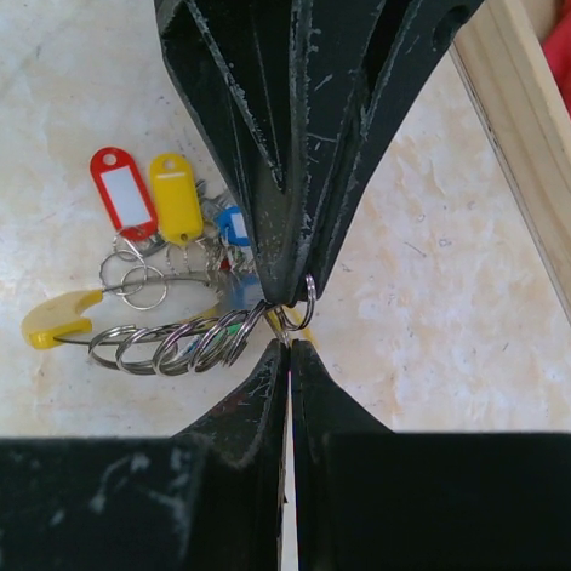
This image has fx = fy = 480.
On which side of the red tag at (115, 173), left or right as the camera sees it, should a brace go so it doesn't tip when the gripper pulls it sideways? right
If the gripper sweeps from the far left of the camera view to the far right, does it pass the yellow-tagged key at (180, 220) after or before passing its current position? before
